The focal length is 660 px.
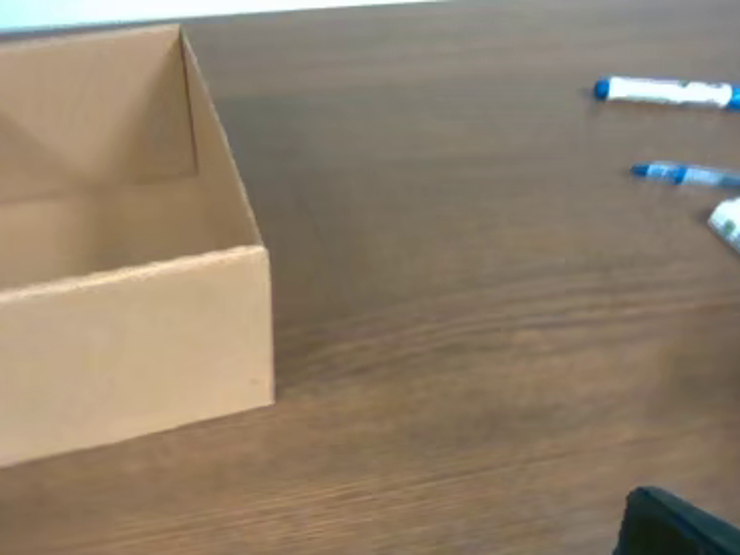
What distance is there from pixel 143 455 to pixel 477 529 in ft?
0.48

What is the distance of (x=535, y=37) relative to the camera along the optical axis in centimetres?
61.2

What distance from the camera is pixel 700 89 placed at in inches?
21.06

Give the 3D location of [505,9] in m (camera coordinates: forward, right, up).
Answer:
(0.650, 0.130, 0.260)

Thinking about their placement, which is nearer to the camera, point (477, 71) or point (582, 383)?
point (582, 383)

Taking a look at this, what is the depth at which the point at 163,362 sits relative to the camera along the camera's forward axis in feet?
0.85

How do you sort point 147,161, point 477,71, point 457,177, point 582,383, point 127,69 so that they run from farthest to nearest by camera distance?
point 477,71 → point 457,177 → point 147,161 → point 127,69 → point 582,383

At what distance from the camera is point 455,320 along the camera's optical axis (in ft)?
1.17

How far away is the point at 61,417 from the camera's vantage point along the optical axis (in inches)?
10.21

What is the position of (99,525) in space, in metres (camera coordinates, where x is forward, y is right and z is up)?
(0.256, -0.111, -0.102)

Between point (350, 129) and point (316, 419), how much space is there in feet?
0.81

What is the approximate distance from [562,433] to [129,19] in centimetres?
51.3

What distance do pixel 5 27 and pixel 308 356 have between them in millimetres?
450

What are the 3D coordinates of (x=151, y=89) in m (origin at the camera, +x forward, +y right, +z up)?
(0.374, -0.128, 0.110)

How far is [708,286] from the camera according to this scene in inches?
15.64

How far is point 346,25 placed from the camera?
1.964ft

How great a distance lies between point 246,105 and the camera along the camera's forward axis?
48.8 centimetres

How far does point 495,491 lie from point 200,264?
0.533 ft

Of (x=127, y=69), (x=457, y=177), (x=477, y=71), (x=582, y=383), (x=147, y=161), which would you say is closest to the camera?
(x=582, y=383)

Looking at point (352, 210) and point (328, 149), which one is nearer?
point (352, 210)

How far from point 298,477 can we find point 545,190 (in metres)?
0.27

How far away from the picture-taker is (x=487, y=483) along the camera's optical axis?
11.47 inches

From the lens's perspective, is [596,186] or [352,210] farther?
[596,186]
